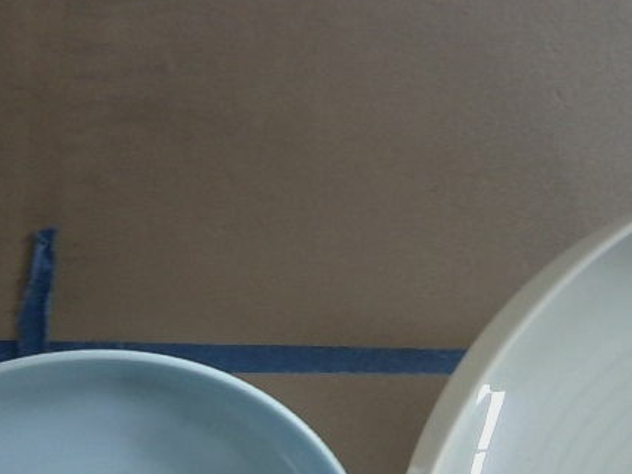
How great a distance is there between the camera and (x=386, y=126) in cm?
24.8

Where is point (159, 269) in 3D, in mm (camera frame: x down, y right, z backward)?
(10, -50, -223)

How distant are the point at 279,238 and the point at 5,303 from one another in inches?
3.41

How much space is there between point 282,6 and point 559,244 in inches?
5.54

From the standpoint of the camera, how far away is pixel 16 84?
0.209 m

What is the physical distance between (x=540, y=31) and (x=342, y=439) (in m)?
0.173

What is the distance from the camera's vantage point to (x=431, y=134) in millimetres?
255

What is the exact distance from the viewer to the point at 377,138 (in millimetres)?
247

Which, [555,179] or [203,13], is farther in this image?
[555,179]

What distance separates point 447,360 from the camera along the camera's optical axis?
0.847ft

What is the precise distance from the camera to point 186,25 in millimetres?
225

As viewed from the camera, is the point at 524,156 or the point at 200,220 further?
the point at 524,156

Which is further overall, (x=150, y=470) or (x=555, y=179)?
(x=555, y=179)

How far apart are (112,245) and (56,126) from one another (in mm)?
39

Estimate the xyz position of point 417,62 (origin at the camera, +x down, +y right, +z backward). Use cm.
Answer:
(-6.4, 3.7, -25.2)

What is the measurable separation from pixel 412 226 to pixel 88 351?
119 mm

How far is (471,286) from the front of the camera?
10.27 inches

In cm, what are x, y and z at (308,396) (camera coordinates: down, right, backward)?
(5.6, -0.3, -24.1)

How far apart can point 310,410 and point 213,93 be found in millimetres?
113

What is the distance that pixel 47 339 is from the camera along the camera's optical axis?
213mm

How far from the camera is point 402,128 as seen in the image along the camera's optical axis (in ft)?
0.822
